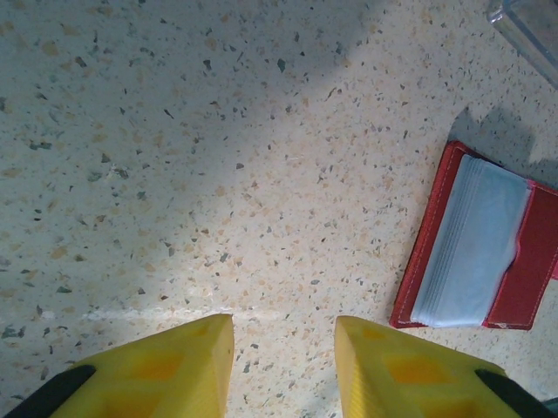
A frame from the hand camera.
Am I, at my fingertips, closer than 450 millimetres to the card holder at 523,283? yes
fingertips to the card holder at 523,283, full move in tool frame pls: 172 millimetres right, 84 millimetres down and 126 millimetres forward
